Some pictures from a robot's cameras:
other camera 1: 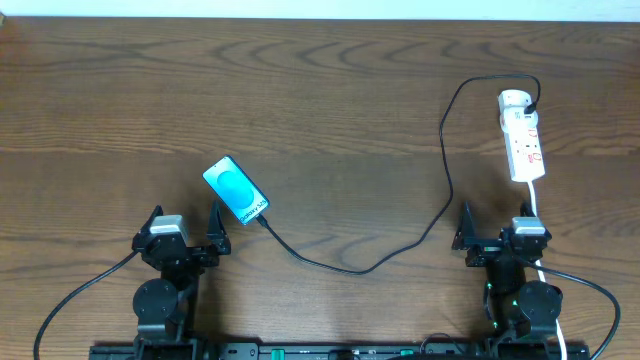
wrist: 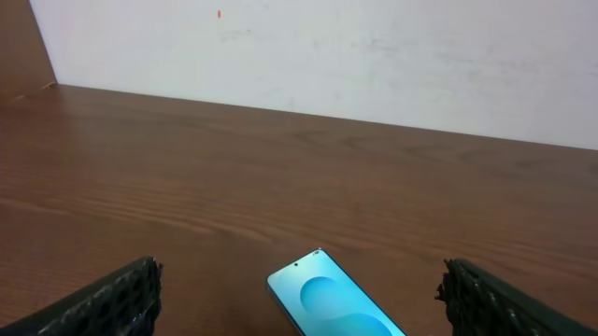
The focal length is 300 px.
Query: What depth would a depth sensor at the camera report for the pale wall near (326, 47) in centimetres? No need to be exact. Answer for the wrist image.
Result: The pale wall near (326, 47) appears at a camera distance of 54cm.
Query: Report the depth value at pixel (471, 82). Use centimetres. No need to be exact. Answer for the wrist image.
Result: Pixel (471, 82) lies at roughly 56cm from the camera.
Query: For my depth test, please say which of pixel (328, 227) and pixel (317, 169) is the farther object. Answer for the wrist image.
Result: As for pixel (328, 227) and pixel (317, 169), the farther away is pixel (317, 169).
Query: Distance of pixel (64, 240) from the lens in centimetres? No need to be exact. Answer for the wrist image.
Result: The distance between the lens and pixel (64, 240) is 29cm.
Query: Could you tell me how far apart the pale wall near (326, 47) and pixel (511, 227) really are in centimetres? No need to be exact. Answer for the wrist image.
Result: Going straight from the pale wall near (326, 47) to pixel (511, 227) covers 40cm.
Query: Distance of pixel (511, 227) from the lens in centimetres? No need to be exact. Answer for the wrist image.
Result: The estimated depth of pixel (511, 227) from the camera is 38cm.
